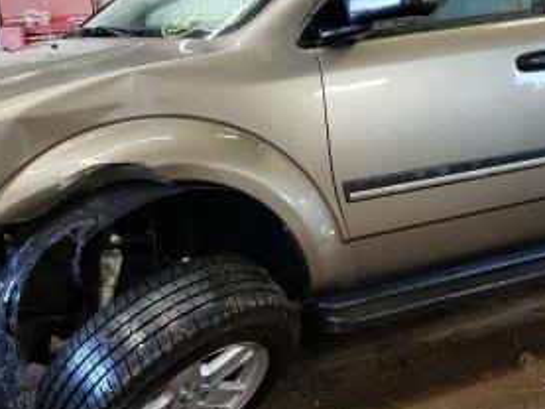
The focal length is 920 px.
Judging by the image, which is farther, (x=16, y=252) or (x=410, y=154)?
(x=410, y=154)

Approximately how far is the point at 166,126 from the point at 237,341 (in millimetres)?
597

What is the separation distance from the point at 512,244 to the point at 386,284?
0.52m

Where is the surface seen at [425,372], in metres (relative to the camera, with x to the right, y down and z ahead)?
(0.54, 0.59, 3.25)

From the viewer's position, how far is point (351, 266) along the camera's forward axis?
2.76 meters

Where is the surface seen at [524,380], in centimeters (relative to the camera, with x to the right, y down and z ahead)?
(85, 60, 310)

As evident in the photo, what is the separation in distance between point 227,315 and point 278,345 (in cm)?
24

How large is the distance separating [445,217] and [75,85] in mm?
1207

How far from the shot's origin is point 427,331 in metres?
3.65

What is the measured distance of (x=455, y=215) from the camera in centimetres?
287

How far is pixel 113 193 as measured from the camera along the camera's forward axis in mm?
2367

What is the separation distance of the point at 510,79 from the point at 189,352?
1.35 m

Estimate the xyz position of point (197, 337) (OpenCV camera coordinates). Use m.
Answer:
(-0.19, 0.34, 2.35)

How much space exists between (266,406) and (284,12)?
130 centimetres

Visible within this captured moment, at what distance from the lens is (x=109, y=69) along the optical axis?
245 centimetres

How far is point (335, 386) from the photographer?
3.20 m

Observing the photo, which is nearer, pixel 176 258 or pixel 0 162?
pixel 0 162

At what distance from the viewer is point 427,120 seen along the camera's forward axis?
2.74m

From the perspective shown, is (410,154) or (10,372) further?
(410,154)

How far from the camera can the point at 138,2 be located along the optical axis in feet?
10.8

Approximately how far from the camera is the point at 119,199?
92.5 inches
